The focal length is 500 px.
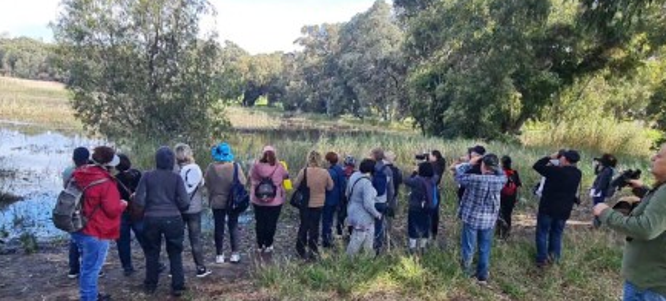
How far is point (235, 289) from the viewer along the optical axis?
18.2 feet

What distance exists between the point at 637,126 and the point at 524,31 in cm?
793

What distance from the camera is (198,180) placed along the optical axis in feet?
19.5

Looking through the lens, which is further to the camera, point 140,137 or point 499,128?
point 499,128

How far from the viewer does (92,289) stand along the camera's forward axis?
4.95 meters

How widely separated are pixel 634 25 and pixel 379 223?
1581cm

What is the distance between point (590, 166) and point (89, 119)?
1489 cm

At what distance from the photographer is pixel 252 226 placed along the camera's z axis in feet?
30.4

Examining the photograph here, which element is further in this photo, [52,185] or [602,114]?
[602,114]

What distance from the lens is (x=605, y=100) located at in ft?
76.3

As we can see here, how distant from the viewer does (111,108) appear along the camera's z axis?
50.9 ft

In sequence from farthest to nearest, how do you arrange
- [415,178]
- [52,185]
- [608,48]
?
[608,48] > [52,185] > [415,178]

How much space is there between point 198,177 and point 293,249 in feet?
8.08

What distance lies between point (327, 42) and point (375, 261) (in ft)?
189

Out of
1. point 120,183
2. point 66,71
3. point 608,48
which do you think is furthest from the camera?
point 608,48

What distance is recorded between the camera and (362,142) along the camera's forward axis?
16502 mm

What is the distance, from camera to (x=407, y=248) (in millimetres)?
7227

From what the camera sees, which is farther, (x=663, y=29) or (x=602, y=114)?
(x=602, y=114)

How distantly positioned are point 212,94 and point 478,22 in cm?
1192

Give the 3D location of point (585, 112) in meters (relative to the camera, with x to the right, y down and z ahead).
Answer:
(11.52, -1.70, 22.76)

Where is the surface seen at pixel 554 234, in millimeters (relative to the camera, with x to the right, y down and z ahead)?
(3013, 1137, 6705)

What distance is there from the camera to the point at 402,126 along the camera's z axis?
143ft

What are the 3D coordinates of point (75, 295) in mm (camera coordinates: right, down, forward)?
(-2761, 1563, 5402)
